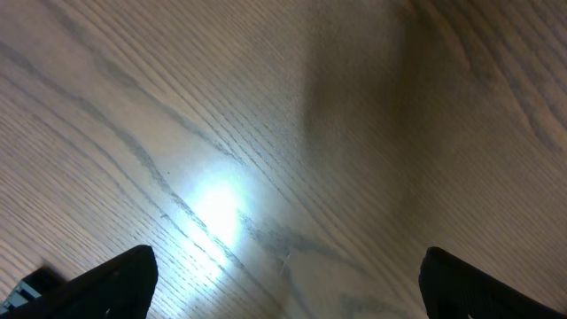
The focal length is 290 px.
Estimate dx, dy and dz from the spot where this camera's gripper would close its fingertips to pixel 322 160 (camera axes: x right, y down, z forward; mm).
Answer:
(33, -33, 152)

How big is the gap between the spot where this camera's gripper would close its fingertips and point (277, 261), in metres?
0.18

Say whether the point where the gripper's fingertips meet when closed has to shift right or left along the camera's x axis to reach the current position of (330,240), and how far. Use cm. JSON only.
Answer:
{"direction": "right", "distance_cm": 4.0}

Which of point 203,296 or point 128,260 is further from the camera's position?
point 203,296

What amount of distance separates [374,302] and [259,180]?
156 mm

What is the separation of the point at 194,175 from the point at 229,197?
0.04m

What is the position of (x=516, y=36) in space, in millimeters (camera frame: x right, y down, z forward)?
(185, -100, 229)

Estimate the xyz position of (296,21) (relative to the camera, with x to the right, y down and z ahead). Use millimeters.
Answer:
(8, -112, 232)

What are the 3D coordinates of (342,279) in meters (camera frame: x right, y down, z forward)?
(0.052, 0.109, 0.263)

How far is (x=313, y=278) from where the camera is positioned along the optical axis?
0.26 metres

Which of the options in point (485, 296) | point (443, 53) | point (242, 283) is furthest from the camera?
point (242, 283)

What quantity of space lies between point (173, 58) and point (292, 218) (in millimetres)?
170

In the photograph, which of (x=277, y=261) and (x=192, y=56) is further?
(x=277, y=261)

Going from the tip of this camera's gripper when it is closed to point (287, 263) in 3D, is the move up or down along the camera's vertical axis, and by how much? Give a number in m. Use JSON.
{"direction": "down", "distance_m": 0.060}

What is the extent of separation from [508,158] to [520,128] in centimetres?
2.6

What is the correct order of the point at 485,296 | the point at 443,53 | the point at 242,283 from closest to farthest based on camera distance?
the point at 485,296, the point at 443,53, the point at 242,283

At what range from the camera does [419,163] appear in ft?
0.81

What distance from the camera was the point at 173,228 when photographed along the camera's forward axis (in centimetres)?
26.0

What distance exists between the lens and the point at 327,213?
25.4 centimetres

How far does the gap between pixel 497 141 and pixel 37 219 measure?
41.6 cm

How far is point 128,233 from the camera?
0.859 feet

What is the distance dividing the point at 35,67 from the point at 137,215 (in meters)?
0.15

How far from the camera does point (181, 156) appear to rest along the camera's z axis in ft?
0.82

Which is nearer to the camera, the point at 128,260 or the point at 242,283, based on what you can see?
the point at 128,260

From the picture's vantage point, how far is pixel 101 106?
246 mm

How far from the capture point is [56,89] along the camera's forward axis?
245mm

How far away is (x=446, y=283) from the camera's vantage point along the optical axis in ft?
0.26
